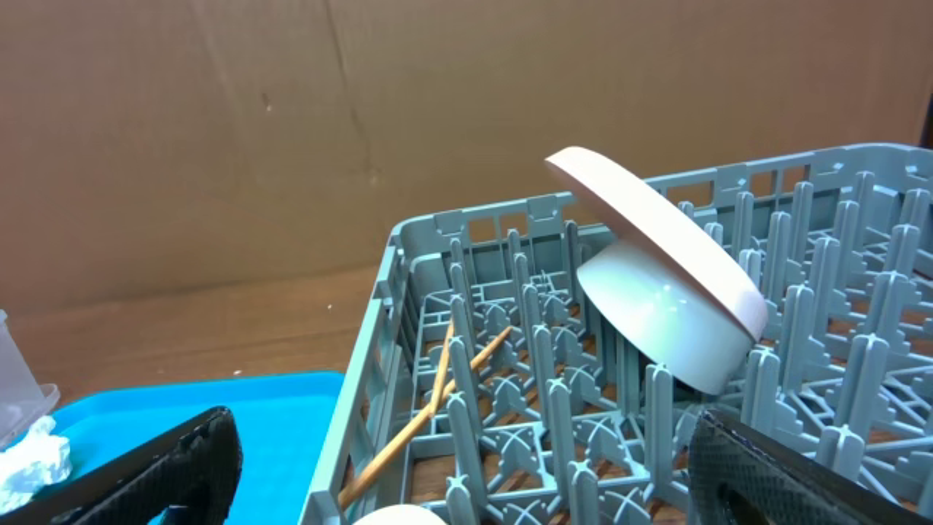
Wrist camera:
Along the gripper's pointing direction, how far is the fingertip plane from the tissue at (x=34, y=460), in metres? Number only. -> 0.176
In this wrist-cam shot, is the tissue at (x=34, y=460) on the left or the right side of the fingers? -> left
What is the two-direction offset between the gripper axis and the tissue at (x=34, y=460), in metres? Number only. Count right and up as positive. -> -0.312, -0.202
